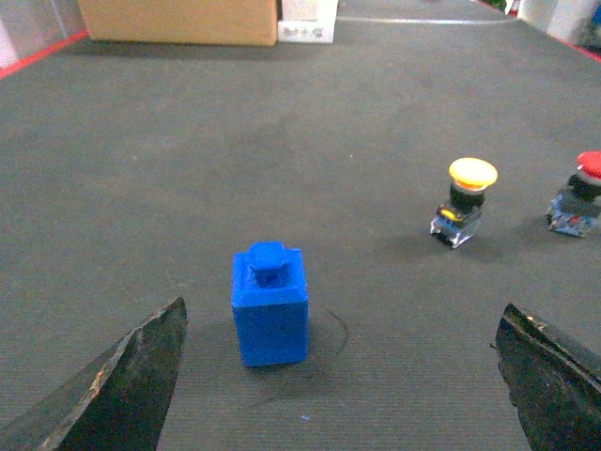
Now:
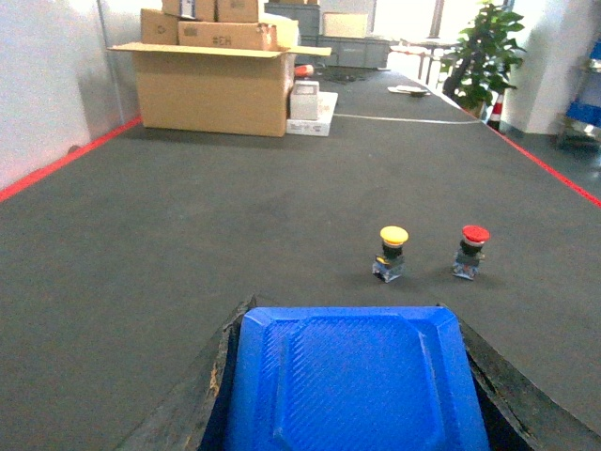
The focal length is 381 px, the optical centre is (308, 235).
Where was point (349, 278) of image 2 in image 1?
[395, 244]
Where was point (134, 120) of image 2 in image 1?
[79, 32]
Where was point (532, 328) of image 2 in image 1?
out of view
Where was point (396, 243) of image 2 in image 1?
[476, 187]
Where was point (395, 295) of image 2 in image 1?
[472, 269]
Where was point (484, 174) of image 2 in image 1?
[543, 82]
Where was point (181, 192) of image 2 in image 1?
[138, 122]
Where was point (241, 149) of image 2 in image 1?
[221, 63]
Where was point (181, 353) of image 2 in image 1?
hidden
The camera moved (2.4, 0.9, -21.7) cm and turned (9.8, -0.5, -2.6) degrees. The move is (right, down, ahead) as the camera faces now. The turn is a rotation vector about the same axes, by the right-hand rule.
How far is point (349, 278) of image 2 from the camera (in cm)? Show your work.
Same point in image 1: (395, 244)
Lens distortion: small
With the camera's turn undone = (395, 244) rotated by (-9.8, 0.5, 2.6) degrees = (398, 314)
Disparity in x = 398 - 349 = 49 px
Pixels from centre = 398 - 308 = 90 px
Depth = (focal length · move right - pixels from centre · move ahead) / disparity = (381 · 2.4 - 90 · (-21.7)) / 49 = (914.4 - (-1953)) / 49 = 2867.4 / 49 = 58.5 cm
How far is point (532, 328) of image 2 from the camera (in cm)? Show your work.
Same point in image 1: out of view, so can't triangulate
Depth ≈ 50.6 cm
